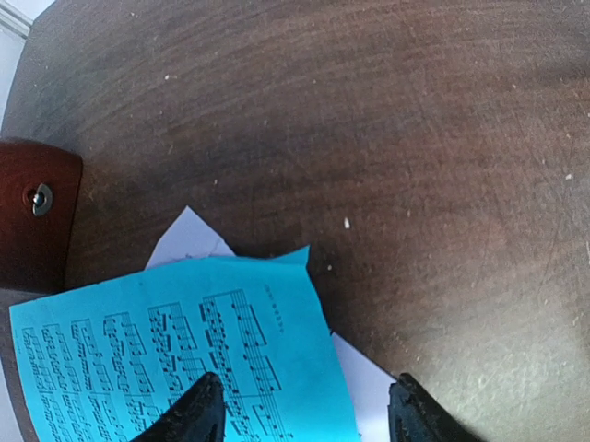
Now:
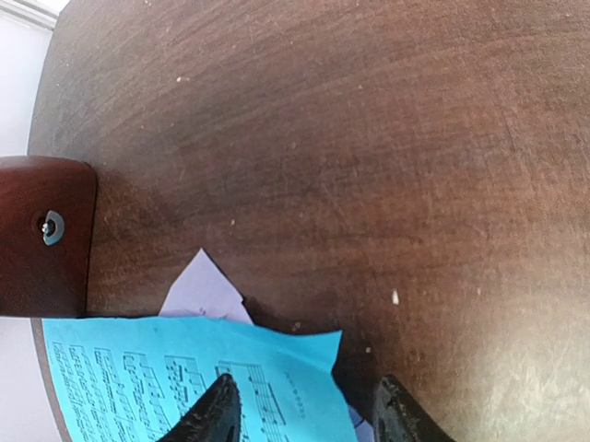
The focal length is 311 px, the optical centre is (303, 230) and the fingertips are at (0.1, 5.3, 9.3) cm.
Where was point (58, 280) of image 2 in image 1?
[40, 253]
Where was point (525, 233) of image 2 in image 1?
[437, 171]
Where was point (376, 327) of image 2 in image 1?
[334, 248]
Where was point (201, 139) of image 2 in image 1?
[188, 122]
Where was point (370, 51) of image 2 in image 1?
[321, 57]
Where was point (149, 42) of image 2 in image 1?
[137, 48]
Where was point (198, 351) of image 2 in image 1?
[183, 293]
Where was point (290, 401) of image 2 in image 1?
[270, 317]
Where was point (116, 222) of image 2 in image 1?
[102, 196]
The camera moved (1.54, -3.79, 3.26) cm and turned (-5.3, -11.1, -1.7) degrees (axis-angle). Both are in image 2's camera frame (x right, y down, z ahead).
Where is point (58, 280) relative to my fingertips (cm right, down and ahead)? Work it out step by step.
Same point in image 1: (40, 253)
Lens distortion: too large to triangulate
Depth ≈ 15.5 cm
Right of the camera ≈ -15.7 cm
Down from the camera ≈ 3.2 cm
Offset = (right, down, depth) − fingertips = (-15.7, 3.2, 15.5) − (0.1, 5.3, 9.3) = (-15.8, -2.1, 6.2) cm
Is that point where the fingertips would close? no
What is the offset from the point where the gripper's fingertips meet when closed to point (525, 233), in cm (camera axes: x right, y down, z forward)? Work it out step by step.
Same point in image 1: (437, 171)
Lens distortion: too large to triangulate
Depth ≈ 8.4 cm
Right of the camera ≈ 7.3 cm
Down from the camera ≈ 0.1 cm
Offset = (right, down, depth) − fingertips = (7.3, 0.1, 8.4) − (0.1, 5.3, 9.3) = (7.2, -5.2, -0.9) cm
Is that point where the fingertips would close? no
